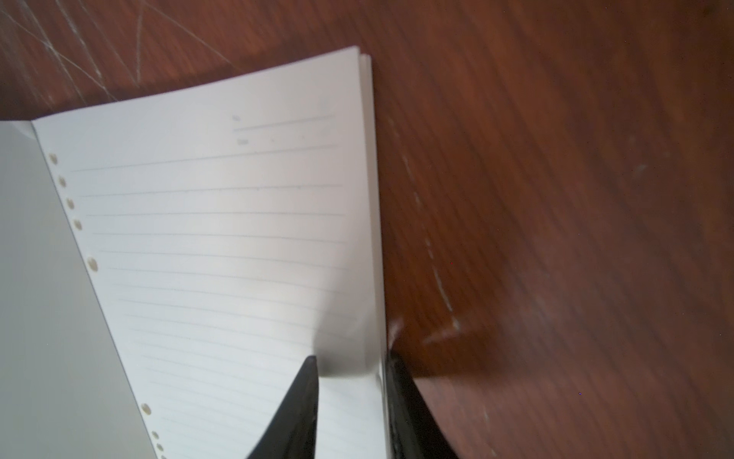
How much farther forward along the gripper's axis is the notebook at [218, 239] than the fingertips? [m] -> 0.023
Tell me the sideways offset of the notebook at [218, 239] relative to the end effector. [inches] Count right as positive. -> -2.1
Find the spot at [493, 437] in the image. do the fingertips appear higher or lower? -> higher
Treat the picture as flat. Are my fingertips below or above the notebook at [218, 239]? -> below
